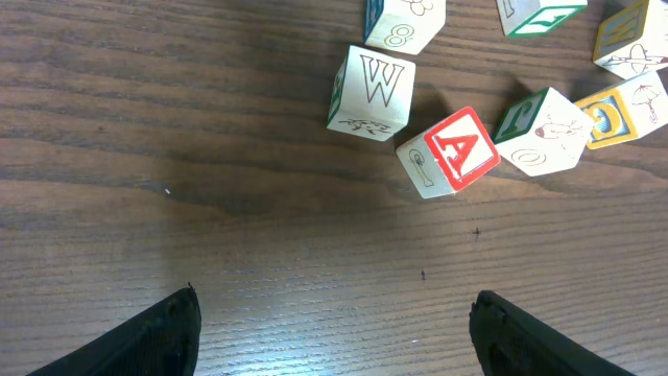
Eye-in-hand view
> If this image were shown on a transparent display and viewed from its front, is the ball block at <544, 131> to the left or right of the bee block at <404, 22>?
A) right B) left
A)
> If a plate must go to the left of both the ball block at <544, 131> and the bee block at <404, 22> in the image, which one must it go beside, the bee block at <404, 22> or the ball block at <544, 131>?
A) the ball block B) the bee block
B)
